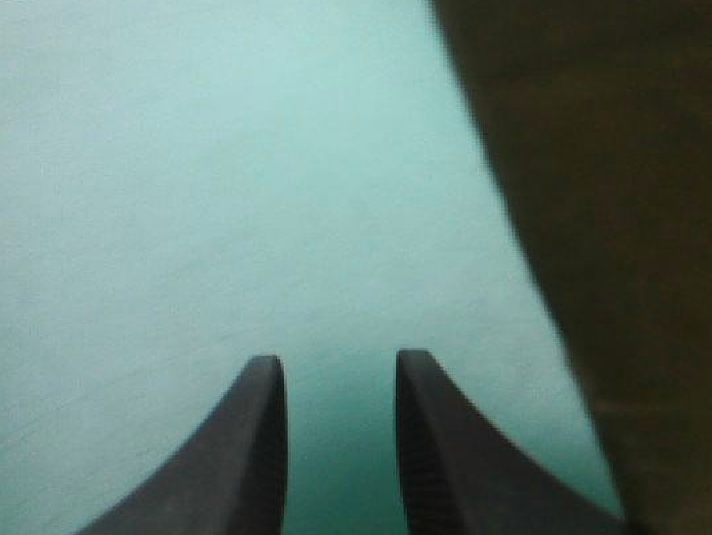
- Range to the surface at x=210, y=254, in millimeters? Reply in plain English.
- From the lens, the surface at x=210, y=254 is about 425 mm away.
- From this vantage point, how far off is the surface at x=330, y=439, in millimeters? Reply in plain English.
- The surface at x=330, y=439 is at a depth of 386 mm.
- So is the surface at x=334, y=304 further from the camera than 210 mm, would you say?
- Yes.
